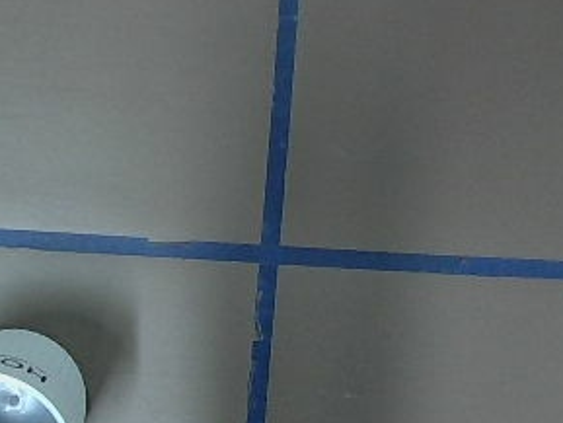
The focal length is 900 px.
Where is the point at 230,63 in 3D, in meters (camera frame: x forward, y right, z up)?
(0.464, -0.026, 0.075)

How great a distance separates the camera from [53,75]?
45.2cm

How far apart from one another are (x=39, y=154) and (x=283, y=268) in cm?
14.0

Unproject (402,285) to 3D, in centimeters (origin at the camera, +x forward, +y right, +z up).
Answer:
(48.6, 6.3, -3.9)

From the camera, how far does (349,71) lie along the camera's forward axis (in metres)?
0.473

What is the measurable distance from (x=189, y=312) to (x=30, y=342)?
0.280 feet

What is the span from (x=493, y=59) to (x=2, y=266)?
27.4 cm

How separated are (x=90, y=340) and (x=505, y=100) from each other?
0.248m

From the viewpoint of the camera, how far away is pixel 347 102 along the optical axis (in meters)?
0.474

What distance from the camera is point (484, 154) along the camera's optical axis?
485 mm

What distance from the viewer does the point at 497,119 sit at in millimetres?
485

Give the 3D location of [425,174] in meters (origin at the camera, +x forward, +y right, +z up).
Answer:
(0.482, 0.073, 0.019)

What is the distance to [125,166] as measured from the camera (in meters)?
0.461

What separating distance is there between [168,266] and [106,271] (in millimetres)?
33

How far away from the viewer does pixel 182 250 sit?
0.469 m

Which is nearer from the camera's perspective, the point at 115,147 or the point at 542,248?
the point at 115,147

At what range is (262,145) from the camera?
1.542ft

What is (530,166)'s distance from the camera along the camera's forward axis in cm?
48.9

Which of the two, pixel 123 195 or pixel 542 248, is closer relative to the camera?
pixel 123 195

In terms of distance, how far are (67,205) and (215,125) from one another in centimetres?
8.7

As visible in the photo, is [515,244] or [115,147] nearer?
[115,147]
